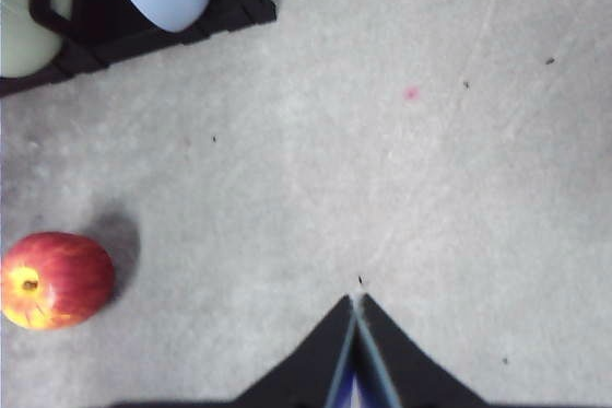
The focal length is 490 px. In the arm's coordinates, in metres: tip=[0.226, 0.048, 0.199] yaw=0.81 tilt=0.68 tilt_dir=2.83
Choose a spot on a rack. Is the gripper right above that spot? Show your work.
Rack: pixel (231, 7)
Spot straight below the gripper: (455, 319)
Error right in the picture ≈ -0.153 m
Error up in the picture ≈ 0.229 m
Picture right, in the arm's axes = (cos(yaw), sin(yaw)) = (cos(0.81), sin(0.81)) = (0.689, 0.724)
Picture up, in the arm's axes = (-sin(yaw), cos(yaw)) = (-0.724, 0.689)
Move = error right × picture right + error up × picture up = -0.153 × (0.689, 0.724) + 0.229 × (-0.724, 0.689) = (-0.271, 0.047) m
New position = tip + move = (0.226, 0.048) + (-0.271, 0.047) = (-0.045, 0.095) m
Length of the move = √((-0.271)² + 0.047²) = 0.275 m
Lined up (within 0.02 m)? 0.275 ≥ 0.02, so no
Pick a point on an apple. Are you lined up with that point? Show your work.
Apple: pixel (55, 280)
Spot straight below the gripper: (455, 319)
Error right in the picture ≈ -0.269 m
Error up in the picture ≈ 0.026 m
Picture right, in the arm's axes = (cos(yaw), sin(yaw)) = (cos(0.81), sin(0.81)) = (0.689, 0.724)
Picture up, in the arm's axes = (-sin(yaw), cos(yaw)) = (-0.724, 0.689)
Move = error right × picture right + error up × picture up = -0.269 × (0.689, 0.724) + 0.026 × (-0.724, 0.689) = (-0.204, -0.177) m
New position = tip + move = (0.226, 0.048) + (-0.204, -0.177) = (0.022, -0.129) m
Length of the move = √((-0.204)² + (-0.177)²) = 0.270 m
Lined up (within 0.02 m)? 0.270 ≥ 0.02, so no
